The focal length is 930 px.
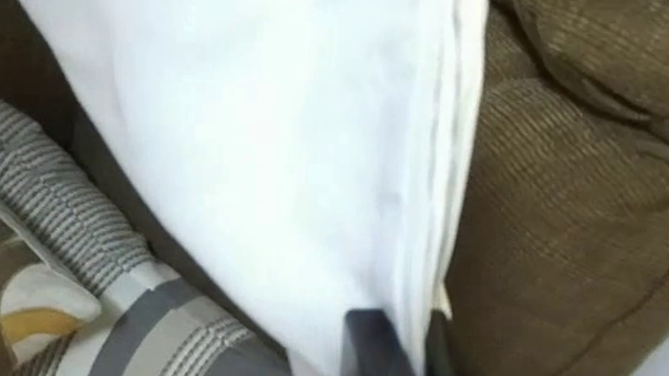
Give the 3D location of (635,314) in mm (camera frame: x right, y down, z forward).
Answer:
(177, 77, 576)

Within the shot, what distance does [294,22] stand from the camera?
0.189m

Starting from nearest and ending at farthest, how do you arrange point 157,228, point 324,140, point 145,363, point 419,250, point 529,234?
point 419,250 < point 324,140 < point 529,234 < point 145,363 < point 157,228

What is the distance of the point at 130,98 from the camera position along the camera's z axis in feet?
0.662

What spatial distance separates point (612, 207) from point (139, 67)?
0.385 metres

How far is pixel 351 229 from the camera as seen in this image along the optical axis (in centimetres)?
17.9

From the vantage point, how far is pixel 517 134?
529 mm

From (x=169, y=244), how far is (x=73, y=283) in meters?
0.115

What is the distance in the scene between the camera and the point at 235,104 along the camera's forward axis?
194mm

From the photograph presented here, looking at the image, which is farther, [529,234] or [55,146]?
[55,146]

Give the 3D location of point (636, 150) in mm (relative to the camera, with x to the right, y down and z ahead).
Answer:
(159, -18, 525)

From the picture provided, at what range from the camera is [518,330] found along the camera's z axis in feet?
1.866

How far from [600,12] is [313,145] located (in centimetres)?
32.6

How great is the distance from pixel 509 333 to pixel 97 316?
0.880 ft

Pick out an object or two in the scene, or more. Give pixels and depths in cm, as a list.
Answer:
- backrest (598,238): 53.9 cm
- towel (267,73): 19.1 cm

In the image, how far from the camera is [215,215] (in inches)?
7.63

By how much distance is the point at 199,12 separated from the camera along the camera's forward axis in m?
0.197

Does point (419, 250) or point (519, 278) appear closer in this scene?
point (419, 250)
